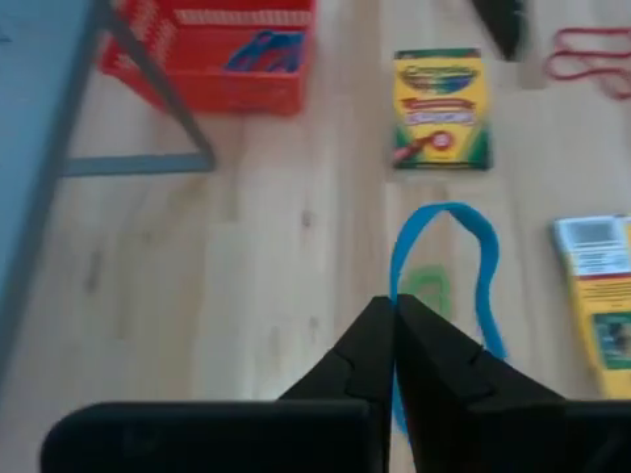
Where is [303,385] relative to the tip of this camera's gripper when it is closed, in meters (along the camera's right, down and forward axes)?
(-0.023, 0.002, -0.046)

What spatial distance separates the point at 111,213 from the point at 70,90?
172 mm

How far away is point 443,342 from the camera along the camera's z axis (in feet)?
0.25

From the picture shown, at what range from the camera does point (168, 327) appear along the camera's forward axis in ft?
0.97

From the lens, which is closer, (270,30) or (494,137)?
(494,137)

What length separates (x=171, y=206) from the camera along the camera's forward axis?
33.3cm

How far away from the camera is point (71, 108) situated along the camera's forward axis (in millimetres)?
182

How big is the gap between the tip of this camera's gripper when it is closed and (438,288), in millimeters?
180

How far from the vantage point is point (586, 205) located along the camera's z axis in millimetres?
281

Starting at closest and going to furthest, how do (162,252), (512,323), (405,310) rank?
1. (405,310)
2. (512,323)
3. (162,252)

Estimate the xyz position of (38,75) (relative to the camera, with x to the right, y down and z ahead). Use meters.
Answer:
(-0.110, -0.065, 0.182)

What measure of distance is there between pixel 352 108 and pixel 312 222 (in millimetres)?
103

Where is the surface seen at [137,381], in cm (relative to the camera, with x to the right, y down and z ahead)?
(-11.5, 9.4, 28.7)

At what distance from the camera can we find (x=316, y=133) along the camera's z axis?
13.30 inches

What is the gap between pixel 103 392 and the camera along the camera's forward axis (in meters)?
0.29

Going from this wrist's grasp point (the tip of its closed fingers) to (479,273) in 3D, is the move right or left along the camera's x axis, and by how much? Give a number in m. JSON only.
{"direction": "right", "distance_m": 0.084}

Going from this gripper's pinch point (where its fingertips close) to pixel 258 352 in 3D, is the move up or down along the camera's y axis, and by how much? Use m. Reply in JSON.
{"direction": "down", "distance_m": 0.056}

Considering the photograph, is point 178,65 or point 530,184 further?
point 178,65

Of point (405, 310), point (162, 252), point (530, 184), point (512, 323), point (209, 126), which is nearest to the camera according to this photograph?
point (405, 310)

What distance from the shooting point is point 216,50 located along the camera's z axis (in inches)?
15.10

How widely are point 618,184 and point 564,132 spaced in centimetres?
5.5

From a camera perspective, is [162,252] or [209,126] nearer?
[162,252]

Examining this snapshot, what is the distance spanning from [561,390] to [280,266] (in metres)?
0.20

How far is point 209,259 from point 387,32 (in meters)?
0.24

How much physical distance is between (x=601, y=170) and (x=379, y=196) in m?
0.16

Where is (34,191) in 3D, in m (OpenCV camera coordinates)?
(-0.100, -0.016, 0.163)

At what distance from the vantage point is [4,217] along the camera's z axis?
0.519ft
